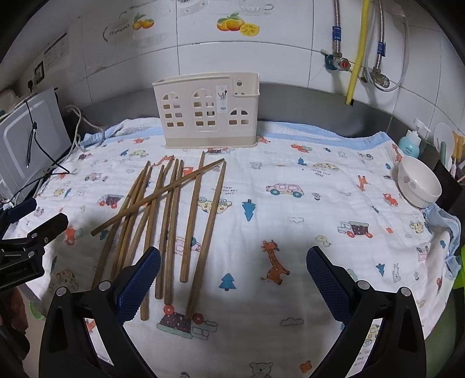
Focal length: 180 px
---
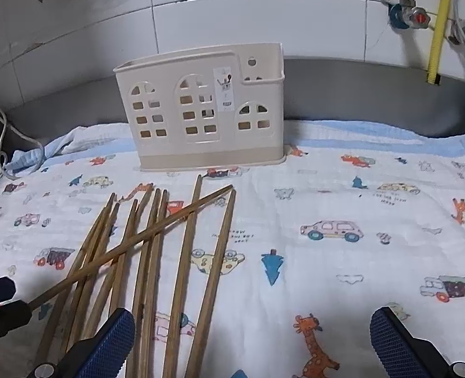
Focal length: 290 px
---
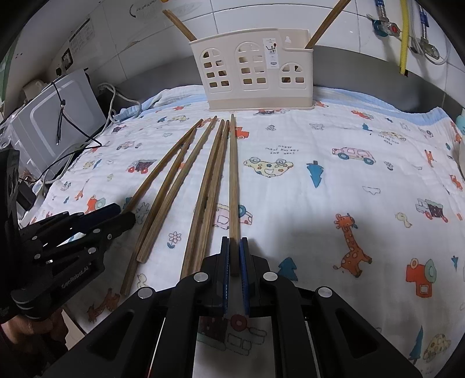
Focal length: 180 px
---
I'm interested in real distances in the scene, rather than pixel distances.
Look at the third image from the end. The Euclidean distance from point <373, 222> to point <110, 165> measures 49.3 cm.
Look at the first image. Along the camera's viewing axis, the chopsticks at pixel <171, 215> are 22.0 cm out.
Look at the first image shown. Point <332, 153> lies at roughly 33.8 cm from the camera.
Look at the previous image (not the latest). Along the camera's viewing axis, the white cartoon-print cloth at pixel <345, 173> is 32.6 cm out.
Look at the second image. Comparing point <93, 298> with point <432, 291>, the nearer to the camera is point <432, 291>.
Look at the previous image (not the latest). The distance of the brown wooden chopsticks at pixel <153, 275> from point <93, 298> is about 5.7 cm.
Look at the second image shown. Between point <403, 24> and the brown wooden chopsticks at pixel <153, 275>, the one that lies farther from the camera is point <403, 24>.
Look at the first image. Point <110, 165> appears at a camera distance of 31.4 cm.
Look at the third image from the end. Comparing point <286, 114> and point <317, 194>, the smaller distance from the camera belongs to point <317, 194>.
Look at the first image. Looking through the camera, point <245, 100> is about 27.6 cm away.
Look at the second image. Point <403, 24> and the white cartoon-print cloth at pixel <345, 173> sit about 27.9 cm from each other.
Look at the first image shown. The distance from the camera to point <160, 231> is 20.7 cm.
